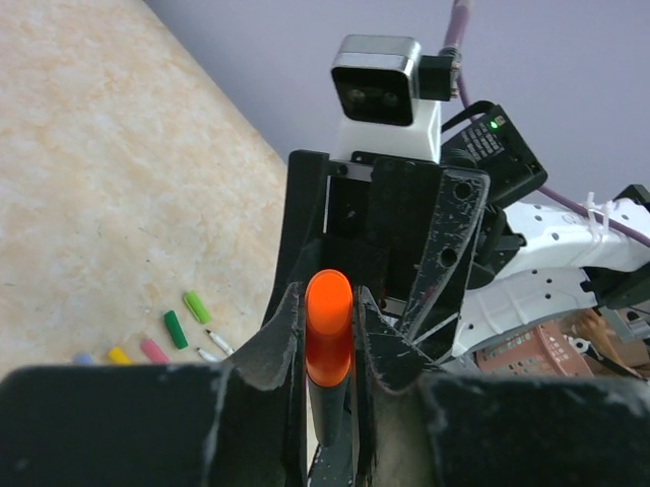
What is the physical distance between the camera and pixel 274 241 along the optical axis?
63.8 centimetres

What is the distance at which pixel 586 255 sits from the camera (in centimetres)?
37.9

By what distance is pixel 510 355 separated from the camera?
0.91 meters

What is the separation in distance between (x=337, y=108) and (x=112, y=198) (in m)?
0.46

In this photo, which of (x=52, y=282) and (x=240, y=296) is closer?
(x=52, y=282)

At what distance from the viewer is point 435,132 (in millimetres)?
218

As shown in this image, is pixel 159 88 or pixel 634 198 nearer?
pixel 634 198

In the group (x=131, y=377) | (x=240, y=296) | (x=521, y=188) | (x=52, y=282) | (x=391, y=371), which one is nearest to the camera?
(x=131, y=377)

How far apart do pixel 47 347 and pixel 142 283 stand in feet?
0.37

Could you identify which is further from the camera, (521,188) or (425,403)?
(521,188)

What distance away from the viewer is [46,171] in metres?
0.41

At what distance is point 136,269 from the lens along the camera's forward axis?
1.426ft

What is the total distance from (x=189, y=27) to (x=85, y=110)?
375 millimetres

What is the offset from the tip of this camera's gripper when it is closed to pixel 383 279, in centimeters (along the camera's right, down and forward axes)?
(3.0, 0.2, 8.3)

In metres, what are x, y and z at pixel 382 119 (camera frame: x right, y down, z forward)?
(0.029, -0.068, 0.217)

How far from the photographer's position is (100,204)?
1.451 ft

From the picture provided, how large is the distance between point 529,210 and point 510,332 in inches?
8.43

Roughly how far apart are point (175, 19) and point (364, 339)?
87.3 centimetres

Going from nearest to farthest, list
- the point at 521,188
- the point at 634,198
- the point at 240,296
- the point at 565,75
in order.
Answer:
1. the point at 521,188
2. the point at 634,198
3. the point at 240,296
4. the point at 565,75

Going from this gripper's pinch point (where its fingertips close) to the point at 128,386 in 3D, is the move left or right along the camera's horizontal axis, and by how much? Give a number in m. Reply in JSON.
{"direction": "left", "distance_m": 0.018}

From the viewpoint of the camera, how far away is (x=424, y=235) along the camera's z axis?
217 mm

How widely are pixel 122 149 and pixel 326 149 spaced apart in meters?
0.41

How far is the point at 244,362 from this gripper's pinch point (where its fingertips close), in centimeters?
7.2

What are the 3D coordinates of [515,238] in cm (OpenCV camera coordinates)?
(15.9, -0.4, 34.0)

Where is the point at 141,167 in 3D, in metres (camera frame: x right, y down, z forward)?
(-0.245, -0.099, 0.513)

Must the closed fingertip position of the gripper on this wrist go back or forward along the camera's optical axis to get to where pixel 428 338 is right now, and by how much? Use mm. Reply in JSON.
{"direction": "forward", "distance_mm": 61}

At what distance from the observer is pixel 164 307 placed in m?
0.44
